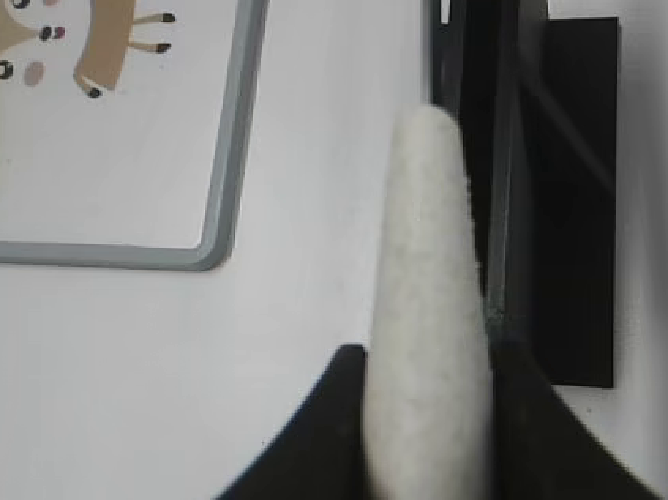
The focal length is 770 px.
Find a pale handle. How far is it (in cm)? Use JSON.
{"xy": [430, 352], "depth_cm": 9.8}
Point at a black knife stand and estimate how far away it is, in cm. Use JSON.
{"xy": [523, 133], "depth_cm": 22.5}
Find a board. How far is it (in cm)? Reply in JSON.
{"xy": [171, 133], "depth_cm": 35.7}
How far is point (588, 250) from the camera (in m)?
0.313
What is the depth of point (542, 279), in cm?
31.2
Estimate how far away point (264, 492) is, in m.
0.079
